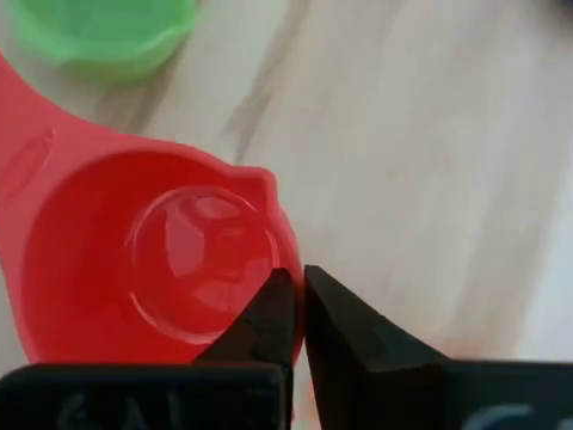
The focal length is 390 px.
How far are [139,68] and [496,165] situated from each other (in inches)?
7.99

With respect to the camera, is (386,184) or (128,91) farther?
(386,184)

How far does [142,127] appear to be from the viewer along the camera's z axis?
175 mm

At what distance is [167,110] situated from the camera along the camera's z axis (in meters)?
0.179

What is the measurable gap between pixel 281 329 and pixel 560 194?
9.82 inches

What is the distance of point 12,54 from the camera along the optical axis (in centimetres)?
16.0

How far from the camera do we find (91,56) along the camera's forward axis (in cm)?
13.4

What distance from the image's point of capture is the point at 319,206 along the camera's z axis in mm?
200

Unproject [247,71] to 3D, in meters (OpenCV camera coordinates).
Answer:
(-0.020, -0.072, 0.193)

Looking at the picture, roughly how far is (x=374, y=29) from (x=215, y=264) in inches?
6.48

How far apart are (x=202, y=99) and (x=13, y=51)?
3.36 inches

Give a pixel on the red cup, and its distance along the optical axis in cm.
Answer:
[139, 258], 12.6 cm

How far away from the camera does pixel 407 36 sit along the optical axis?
22.2 centimetres

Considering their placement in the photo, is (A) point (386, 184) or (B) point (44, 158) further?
(A) point (386, 184)

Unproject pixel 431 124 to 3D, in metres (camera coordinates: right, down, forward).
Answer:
(0.081, -0.051, 0.224)

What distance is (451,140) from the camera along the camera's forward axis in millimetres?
227

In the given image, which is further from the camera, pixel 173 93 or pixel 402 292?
pixel 402 292

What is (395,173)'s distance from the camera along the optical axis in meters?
0.215
